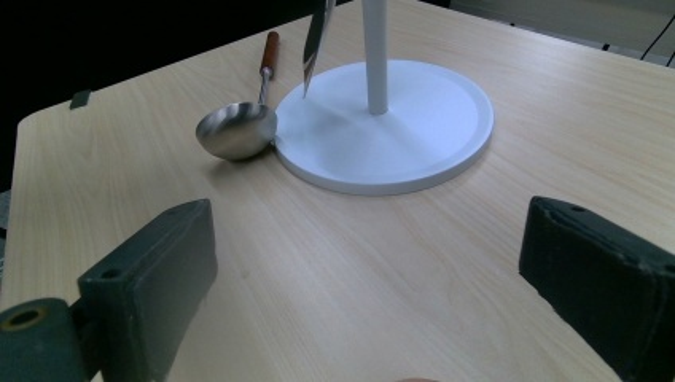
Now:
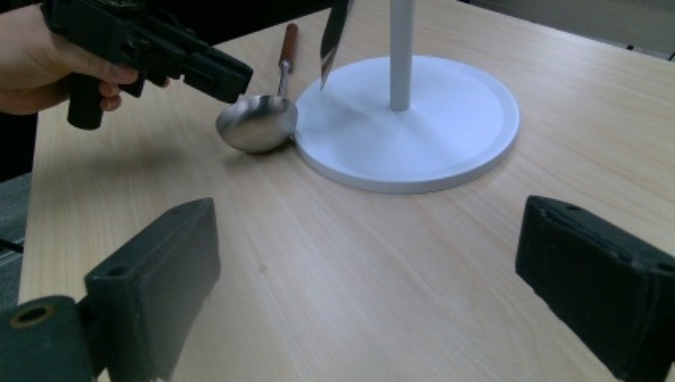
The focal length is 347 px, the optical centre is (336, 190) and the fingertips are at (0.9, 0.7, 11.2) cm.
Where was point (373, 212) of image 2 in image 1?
[352, 214]
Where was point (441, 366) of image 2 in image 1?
[420, 363]
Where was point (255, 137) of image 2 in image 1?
[235, 144]
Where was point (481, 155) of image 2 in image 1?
[457, 155]
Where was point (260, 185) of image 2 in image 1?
[241, 191]
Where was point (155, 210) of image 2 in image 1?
[136, 220]
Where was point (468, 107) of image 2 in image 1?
[444, 108]
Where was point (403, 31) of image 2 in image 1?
[377, 34]
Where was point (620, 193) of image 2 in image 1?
[590, 187]
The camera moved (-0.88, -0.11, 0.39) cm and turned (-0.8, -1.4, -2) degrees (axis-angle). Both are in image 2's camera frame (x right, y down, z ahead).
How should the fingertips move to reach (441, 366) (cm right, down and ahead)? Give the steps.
Same point in image 1: (420, 363)
Lens distortion: small
Corrected for the turn = (420, 363) rotated by (0.8, 1.4, 2) degrees = (422, 361)
Parallax in x = 422 - 441 = -19 px
Pixels from centre = 422 - 336 = 86 px
Depth = (focal length · move right - pixels from centre · move ahead) / parallax = (347 · (-0.88) - 86 · 0.39) / (-19) = (-305.36 - 33.54) / (-19) = -338.9 / (-19) = 17.8 cm
Right of the camera = (x - centre x) · depth / focal length = (441 - 336) · 17.8 / 347 = 5.4 cm
Down from the camera = (y - centre y) · depth / focal length = (366 - 190) · 17.8 / 347 = 9.0 cm
Offset = (right, down, depth) - fingertips = (5.4, 9.0, 17.8) - (0.9, 0.7, 11.2) = (4.5, 8.3, 6.6) cm
If I closed now, would that point be between the fingertips? no
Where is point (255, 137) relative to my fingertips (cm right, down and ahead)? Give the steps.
Same point in image 1: (235, 144)
Lens distortion: small
Corrected for the turn = (235, 144) rotated by (0.8, 1.4, 2) degrees = (246, 136)
Parallax in x = 246 - 255 = -9 px, too small to triangulate
Depth by eye ≈ 28.9 cm
Right of the camera = (x - centre x) · depth / focal length = (255 - 336) · 28.9 / 347 = -6.7 cm
Down from the camera = (y - centre y) · depth / focal length = (137 - 190) · 28.9 / 347 = -4.4 cm
Offset = (right, down, depth) - fingertips = (-6.7, -4.4, 28.9) - (0.9, 0.7, 11.2) = (-7.6, -5.1, 17.7) cm
If I closed now, would that point be between the fingertips? no
